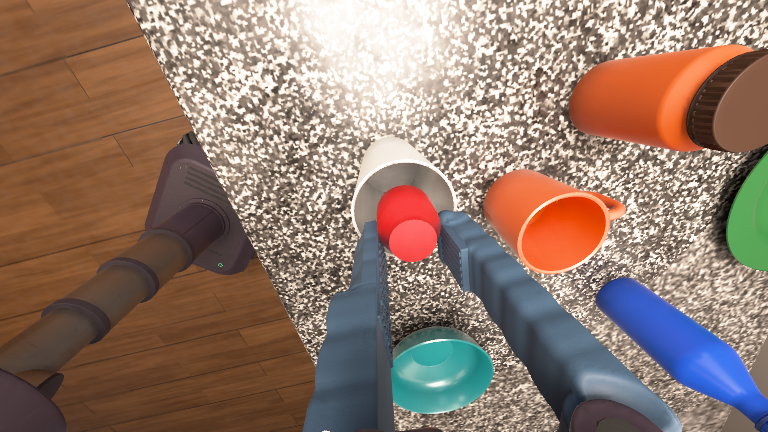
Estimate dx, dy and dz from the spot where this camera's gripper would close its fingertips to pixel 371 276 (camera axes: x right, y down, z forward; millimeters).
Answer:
(-6, 12, -65)

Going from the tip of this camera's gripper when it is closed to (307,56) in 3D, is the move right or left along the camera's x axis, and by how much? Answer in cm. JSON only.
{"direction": "left", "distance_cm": 7.6}

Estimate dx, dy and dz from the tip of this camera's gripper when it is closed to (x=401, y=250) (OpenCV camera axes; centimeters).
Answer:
(1.1, 0.2, -4.3)

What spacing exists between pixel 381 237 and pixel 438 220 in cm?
3.7

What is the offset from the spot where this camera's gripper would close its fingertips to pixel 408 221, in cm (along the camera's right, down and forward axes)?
(1.4, -1.5, -5.0)

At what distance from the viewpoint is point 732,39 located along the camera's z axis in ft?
0.954

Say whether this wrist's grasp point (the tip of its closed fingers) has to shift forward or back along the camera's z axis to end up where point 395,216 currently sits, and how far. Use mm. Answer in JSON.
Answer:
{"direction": "back", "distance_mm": 41}

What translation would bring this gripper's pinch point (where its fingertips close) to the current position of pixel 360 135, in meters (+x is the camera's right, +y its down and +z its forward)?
(-0.026, -0.109, 0.106)

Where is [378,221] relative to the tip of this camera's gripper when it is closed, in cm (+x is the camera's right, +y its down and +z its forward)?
(-0.3, -1.5, -3.0)

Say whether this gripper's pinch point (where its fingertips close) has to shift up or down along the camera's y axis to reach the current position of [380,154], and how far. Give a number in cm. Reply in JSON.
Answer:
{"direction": "up", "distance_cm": 6.8}

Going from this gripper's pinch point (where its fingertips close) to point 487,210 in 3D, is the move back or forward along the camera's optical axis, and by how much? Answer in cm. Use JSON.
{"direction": "forward", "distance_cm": 13.4}

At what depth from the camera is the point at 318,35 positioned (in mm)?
268

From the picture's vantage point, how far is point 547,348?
9.4cm

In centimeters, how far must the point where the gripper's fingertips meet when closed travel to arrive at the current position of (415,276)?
20.8

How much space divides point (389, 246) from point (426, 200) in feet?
0.121

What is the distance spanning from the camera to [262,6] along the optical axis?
0.256 meters

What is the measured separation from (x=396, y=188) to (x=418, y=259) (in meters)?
0.052

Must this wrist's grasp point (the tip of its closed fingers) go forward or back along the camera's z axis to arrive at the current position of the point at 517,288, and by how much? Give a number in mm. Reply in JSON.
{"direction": "back", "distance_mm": 88}

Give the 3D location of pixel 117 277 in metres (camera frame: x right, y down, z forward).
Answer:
(-0.656, 0.151, 0.675)

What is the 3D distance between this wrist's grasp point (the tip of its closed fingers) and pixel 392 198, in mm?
42
